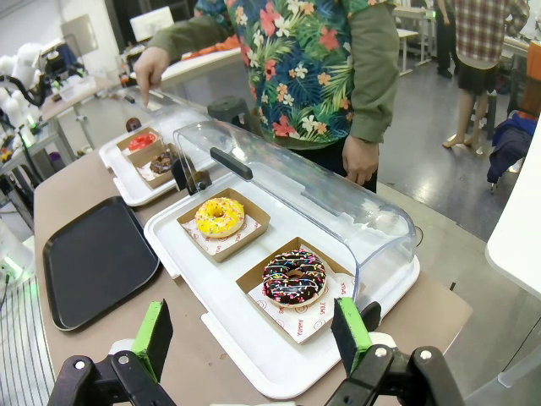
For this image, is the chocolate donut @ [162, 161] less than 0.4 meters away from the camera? No.
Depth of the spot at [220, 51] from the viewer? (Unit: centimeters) 196.6 centimeters, roughly.
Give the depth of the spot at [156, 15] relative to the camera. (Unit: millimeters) 3656 millimeters.
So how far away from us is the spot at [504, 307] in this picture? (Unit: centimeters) Depth: 108.6 centimeters.
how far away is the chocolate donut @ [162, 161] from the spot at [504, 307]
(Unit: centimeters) Estimated: 153.2 centimeters.
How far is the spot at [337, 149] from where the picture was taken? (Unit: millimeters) 734 millimeters, roughly.
